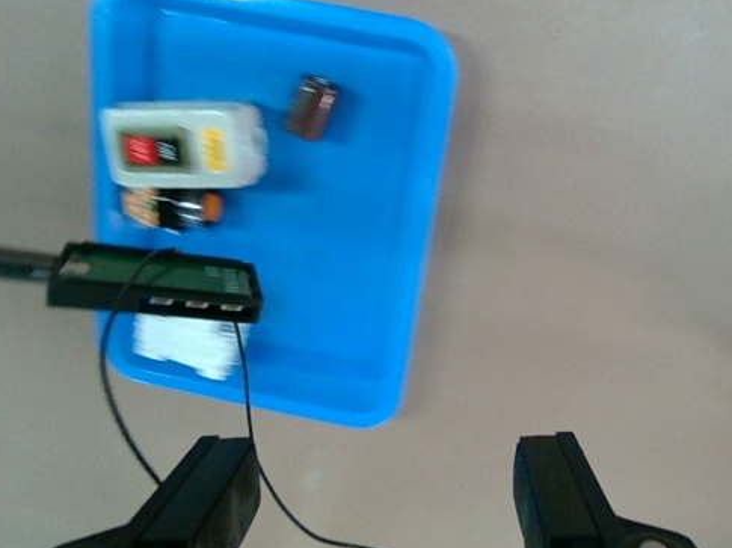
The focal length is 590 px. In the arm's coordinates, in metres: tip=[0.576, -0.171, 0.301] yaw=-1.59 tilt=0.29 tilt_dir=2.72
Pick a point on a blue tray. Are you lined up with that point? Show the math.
Blue tray: pixel (424, 221)
Going straight down, the gripper lands at: (455, 186)
Error right in the picture ≈ -0.022 m
Error up in the picture ≈ -0.019 m
Picture right, in the arm's axes = (cos(yaw), sin(yaw)) = (cos(-1.59), sin(-1.59)) = (-0.019, -1.000)
Picture up, in the arm's axes = (-sin(yaw), cos(yaw)) = (1.000, -0.019)
Move = error right × picture right + error up × picture up = -0.022 × (-0.019, -1.000) + (-0.019) × (1.000, -0.019) = (-0.019, 0.022) m
New position = tip + move = (0.576, -0.171) + (-0.019, 0.022) = (0.557, -0.149) m
Length of the move = √((-0.019)² + 0.022²) = 0.029 m
Lined up (within 0.02 m)? 0.029 ≥ 0.02, so no
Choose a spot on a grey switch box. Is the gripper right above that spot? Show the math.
Grey switch box: pixel (183, 145)
Going straight down, the gripper lands at: (455, 186)
Error right in the picture ≈ -0.188 m
Error up in the picture ≈ 0.041 m
Picture right, in the arm's axes = (cos(yaw), sin(yaw)) = (cos(-1.59), sin(-1.59)) = (-0.019, -1.000)
Picture up, in the arm's axes = (-sin(yaw), cos(yaw)) = (1.000, -0.019)
Move = error right × picture right + error up × picture up = -0.188 × (-0.019, -1.000) + 0.041 × (1.000, -0.019) = (0.045, 0.187) m
New position = tip + move = (0.576, -0.171) + (0.045, 0.187) = (0.621, 0.016) m
Length of the move = √(0.045² + 0.187²) = 0.192 m
Lined up (within 0.02 m)? 0.192 ≥ 0.02, so no
